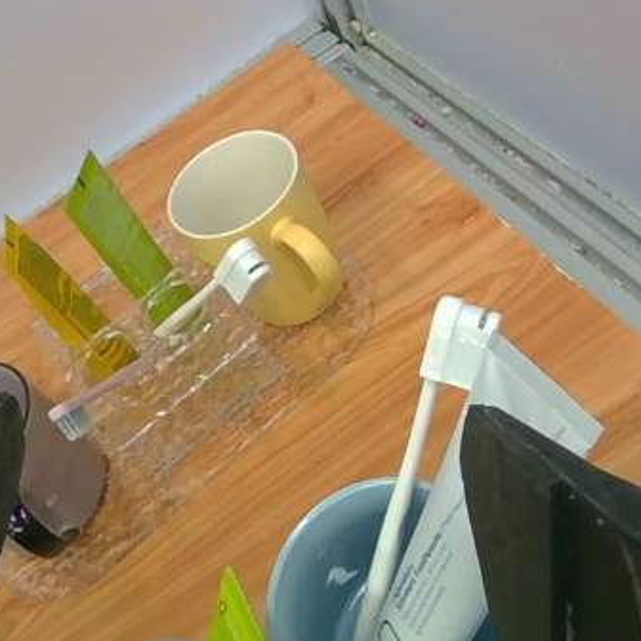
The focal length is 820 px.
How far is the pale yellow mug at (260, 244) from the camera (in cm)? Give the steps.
True size ≈ 11.9 cm
Endpoints: (213, 143), (297, 323)
Size in pixels = sqrt((297 - 213)^2 + (323 - 143)^2) = 199 px
Depth = focal length * true size / size in pixels = 820 * 11.9 / 199 = 49.0 cm
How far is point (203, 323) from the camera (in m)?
0.437
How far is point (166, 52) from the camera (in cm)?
70.4
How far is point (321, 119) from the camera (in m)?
0.631
